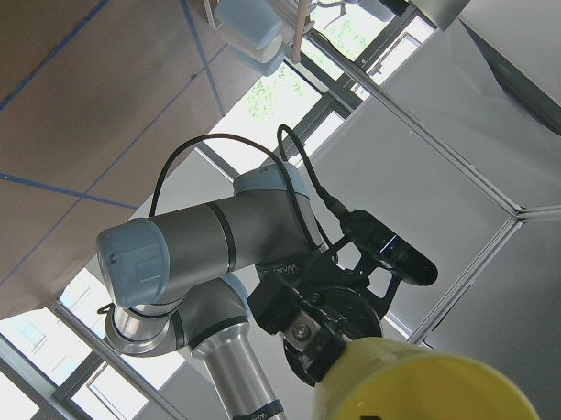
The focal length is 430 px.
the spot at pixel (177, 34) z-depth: 0.76 m.
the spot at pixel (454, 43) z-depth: 2.85 m.
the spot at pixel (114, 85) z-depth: 0.71 m.
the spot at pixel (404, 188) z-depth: 2.64 m.
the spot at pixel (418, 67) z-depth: 2.83 m.
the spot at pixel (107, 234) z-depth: 0.38 m.
